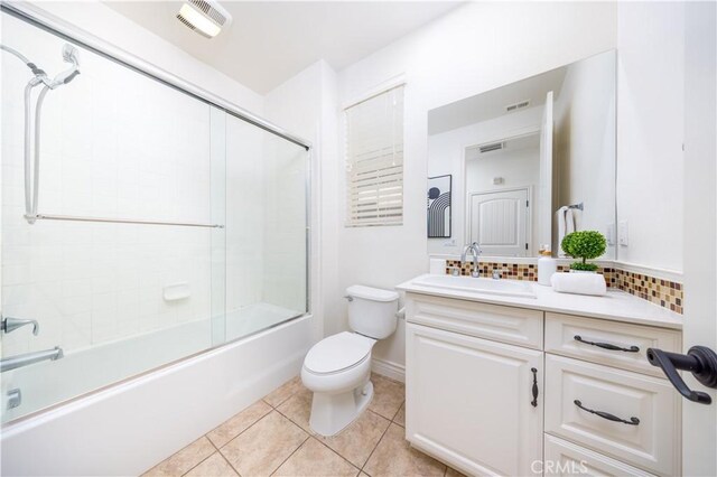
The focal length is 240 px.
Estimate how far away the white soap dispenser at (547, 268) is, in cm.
118.1
